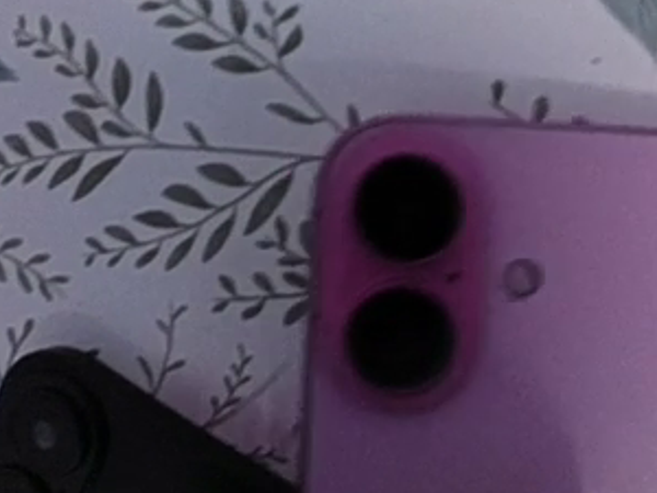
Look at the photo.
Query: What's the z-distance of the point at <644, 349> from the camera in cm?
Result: 10.0 cm
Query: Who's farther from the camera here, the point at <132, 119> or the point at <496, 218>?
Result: The point at <132, 119>
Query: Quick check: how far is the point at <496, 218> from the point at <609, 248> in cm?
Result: 1.7 cm
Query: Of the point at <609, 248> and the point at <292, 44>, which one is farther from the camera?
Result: The point at <292, 44>
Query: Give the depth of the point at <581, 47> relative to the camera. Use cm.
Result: 11.0 cm
